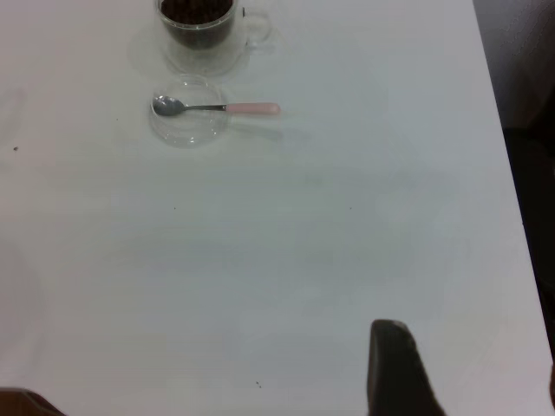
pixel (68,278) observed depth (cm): 48
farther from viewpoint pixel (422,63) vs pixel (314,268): pixel (422,63)
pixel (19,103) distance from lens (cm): 56
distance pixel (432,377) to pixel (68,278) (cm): 33
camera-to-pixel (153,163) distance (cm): 53
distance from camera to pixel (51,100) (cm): 57
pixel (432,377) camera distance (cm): 44
